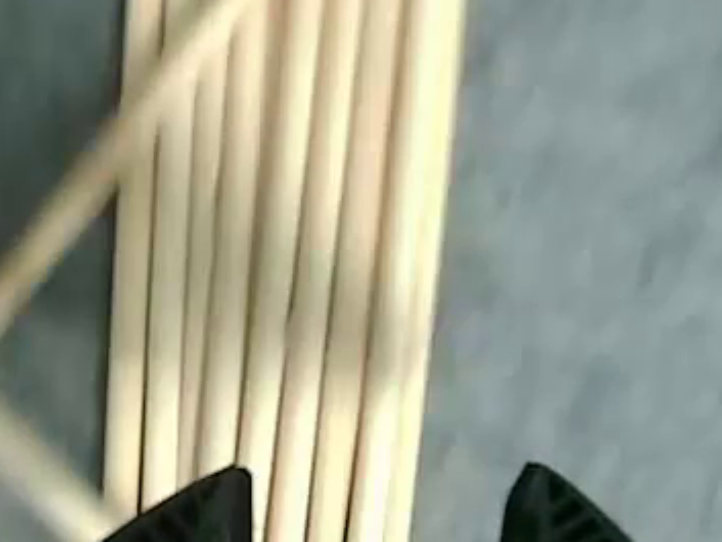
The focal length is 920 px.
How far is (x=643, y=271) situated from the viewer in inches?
6.13

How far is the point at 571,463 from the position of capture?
0.158m

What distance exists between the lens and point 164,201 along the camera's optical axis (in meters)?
0.144

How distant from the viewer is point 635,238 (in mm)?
155

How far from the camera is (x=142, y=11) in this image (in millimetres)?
141

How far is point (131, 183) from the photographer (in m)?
0.144

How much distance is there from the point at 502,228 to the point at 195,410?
0.058 metres

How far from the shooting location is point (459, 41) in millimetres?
148

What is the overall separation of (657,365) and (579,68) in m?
0.051

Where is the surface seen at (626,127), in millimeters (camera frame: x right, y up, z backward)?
(43, 23, -153)

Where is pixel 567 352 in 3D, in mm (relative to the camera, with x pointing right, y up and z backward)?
(35, -14, -156)

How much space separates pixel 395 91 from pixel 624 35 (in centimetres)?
3.8

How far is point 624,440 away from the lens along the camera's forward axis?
15.9 cm

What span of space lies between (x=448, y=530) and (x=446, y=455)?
14 millimetres

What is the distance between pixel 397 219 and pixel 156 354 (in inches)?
1.73

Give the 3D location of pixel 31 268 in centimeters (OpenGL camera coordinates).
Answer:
(-5.2, 0.0, -14.5)

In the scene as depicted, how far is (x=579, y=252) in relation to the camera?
0.506 ft
